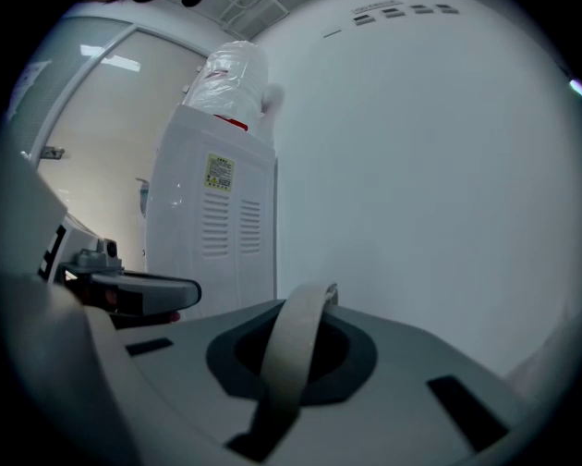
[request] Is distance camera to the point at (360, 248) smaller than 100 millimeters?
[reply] no
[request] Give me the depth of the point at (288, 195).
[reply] It's 351 millimeters away.
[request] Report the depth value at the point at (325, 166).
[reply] About 288 millimeters.
